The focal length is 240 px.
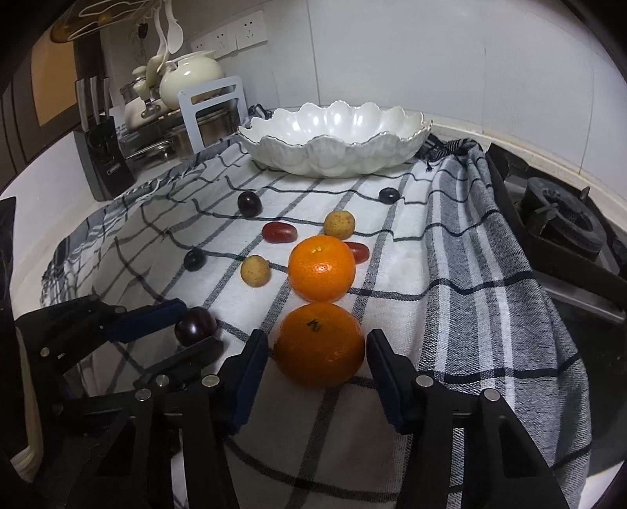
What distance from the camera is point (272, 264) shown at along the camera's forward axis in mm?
193

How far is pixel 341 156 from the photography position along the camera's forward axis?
22.8cm

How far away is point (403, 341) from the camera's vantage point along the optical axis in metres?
0.133

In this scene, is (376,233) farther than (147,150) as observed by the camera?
No

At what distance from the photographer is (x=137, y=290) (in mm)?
184

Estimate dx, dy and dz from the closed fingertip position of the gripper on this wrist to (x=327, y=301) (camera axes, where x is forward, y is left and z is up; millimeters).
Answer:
(22, -5, 16)

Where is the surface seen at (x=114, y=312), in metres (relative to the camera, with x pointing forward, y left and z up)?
(0.108, 0.125, -0.027)

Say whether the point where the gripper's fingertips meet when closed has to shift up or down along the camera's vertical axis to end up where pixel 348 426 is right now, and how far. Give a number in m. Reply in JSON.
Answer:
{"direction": "down", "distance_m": 0.044}

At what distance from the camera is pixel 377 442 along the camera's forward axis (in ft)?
0.311

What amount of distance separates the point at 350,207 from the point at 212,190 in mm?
207

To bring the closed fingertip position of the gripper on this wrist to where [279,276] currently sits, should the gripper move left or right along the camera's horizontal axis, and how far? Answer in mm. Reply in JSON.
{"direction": "left", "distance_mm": 30}

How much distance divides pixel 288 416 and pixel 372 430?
0.044m

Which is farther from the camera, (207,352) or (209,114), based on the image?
(209,114)

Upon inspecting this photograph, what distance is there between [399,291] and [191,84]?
1.818 ft

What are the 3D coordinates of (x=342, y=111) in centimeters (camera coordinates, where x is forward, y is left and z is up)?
(39.4, -4.9, 30.5)

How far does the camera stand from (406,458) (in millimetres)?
78

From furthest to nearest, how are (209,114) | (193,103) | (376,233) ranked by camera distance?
1. (209,114)
2. (193,103)
3. (376,233)

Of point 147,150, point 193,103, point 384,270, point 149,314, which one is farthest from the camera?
point 147,150

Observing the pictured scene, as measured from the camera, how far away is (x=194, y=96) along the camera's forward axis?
340 millimetres

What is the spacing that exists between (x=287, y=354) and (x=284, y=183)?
239 millimetres

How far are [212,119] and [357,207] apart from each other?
415 mm

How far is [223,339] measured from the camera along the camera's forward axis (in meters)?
0.148

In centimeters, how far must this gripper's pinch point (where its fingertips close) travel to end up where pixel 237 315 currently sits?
6.5

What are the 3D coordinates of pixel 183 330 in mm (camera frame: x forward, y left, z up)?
(133, 85, -39)

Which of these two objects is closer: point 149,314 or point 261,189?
point 149,314

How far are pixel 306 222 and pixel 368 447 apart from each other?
19.1 cm

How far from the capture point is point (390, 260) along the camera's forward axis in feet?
0.596
